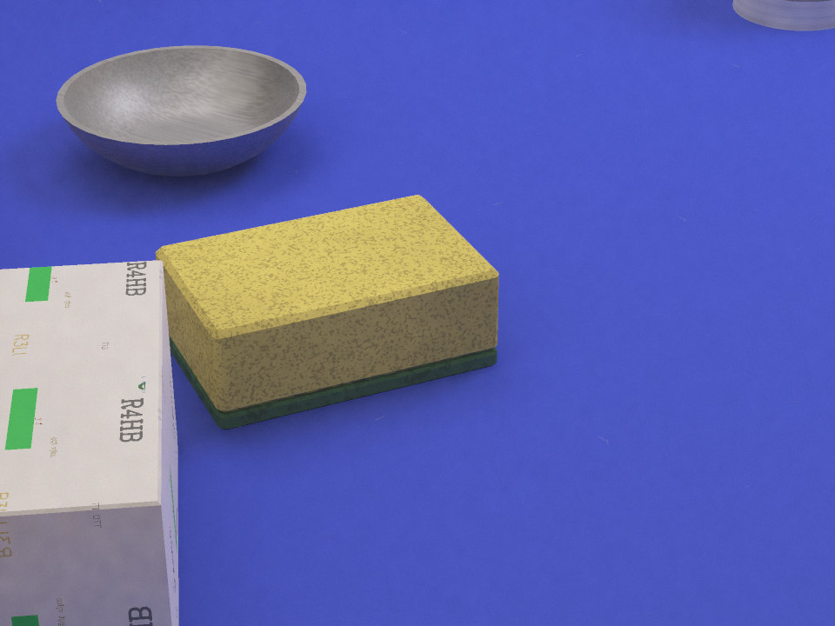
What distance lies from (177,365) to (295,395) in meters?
0.053

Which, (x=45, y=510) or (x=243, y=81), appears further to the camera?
(x=243, y=81)

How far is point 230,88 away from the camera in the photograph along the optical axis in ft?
2.657

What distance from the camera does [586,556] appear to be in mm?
543

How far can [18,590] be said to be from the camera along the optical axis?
461 millimetres

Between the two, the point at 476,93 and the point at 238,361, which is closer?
the point at 238,361

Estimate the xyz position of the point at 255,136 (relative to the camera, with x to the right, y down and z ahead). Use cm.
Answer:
(-6.5, -7.1, 73.9)

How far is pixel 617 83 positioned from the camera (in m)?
0.847

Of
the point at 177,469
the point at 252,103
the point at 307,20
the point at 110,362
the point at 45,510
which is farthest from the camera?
the point at 307,20

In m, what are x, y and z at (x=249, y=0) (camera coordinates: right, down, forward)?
(-0.086, -0.160, 0.942)

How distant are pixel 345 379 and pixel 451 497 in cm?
6.4

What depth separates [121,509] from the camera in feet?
1.483

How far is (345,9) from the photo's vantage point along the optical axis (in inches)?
36.59

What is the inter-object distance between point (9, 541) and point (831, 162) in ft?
1.440

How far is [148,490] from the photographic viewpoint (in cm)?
45.7

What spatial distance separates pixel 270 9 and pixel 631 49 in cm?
18.5

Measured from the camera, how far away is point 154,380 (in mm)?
501
